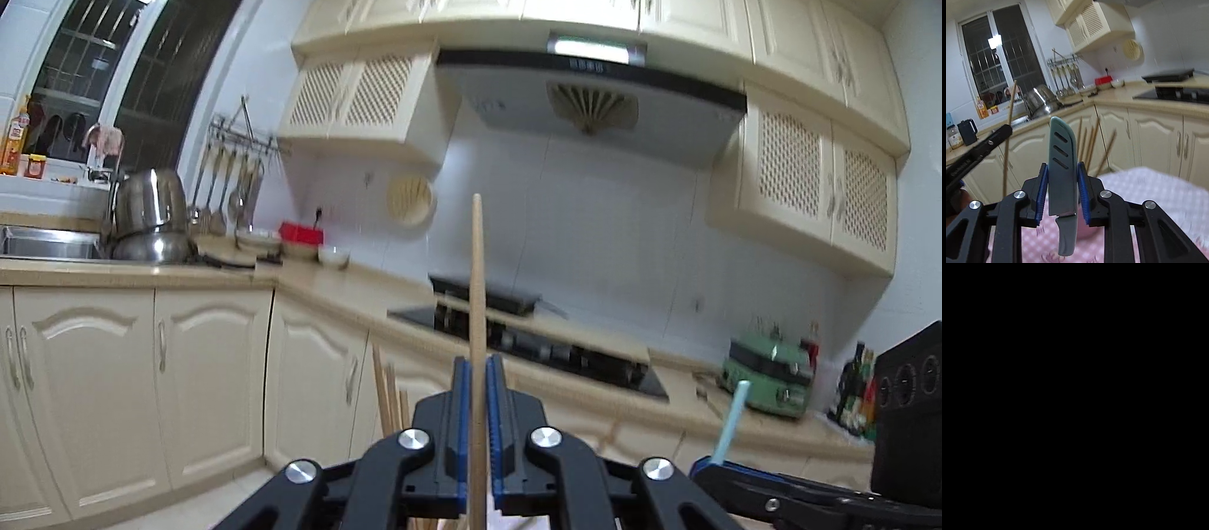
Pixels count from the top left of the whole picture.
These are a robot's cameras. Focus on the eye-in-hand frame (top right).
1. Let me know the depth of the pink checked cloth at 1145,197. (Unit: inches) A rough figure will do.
roughly 12 inches
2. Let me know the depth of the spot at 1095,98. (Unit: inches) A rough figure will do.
roughly 52 inches
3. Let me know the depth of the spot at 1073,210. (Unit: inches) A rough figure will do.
roughly 4 inches
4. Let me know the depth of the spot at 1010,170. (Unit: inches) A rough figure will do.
roughly 42 inches
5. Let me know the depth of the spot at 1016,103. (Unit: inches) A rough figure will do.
roughly 58 inches
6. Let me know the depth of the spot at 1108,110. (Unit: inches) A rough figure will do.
roughly 44 inches
